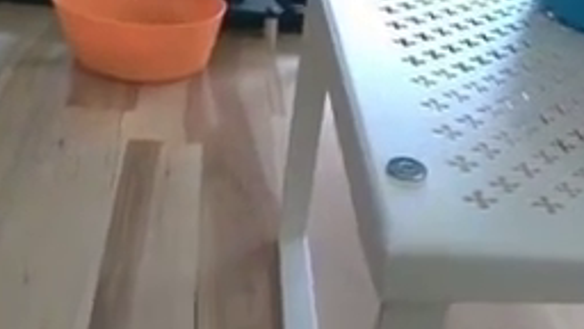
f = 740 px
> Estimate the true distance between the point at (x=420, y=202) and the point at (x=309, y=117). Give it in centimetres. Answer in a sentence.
The distance of the point at (x=420, y=202) from the point at (x=309, y=117) is about 22.3 centimetres.
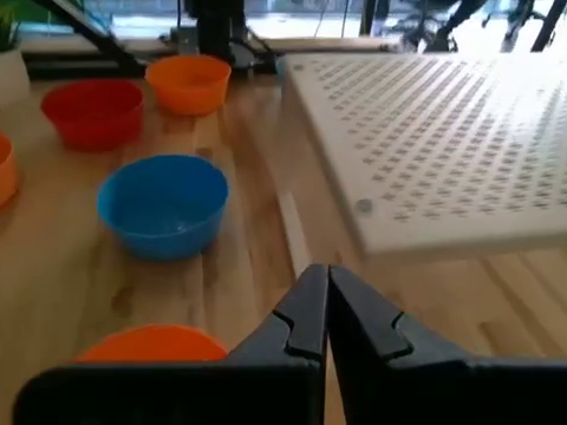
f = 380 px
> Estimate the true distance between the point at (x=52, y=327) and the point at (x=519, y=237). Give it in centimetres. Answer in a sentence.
The distance of the point at (x=52, y=327) from the point at (x=519, y=237) is about 32.5 centimetres.
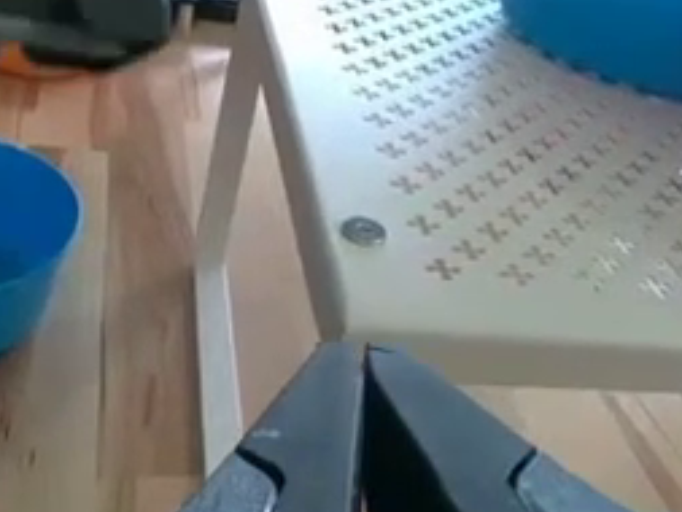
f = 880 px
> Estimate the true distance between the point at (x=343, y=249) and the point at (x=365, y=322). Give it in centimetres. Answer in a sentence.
The distance of the point at (x=343, y=249) from the point at (x=365, y=322) is about 2.2 centimetres.
